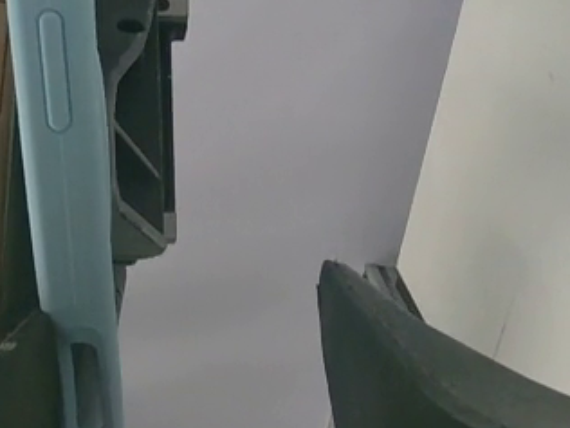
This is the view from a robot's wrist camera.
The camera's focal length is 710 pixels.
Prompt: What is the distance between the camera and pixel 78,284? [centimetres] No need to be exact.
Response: 11 centimetres or so.

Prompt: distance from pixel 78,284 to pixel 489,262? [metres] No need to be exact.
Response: Estimated: 0.41 metres.

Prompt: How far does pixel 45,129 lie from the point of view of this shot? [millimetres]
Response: Roughly 102 millimetres from the viewpoint.

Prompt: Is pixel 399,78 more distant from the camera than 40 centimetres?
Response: yep

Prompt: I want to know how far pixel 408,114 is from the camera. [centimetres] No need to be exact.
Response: Roughly 70 centimetres from the viewpoint.

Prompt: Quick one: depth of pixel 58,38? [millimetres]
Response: Estimated at 99 millimetres.

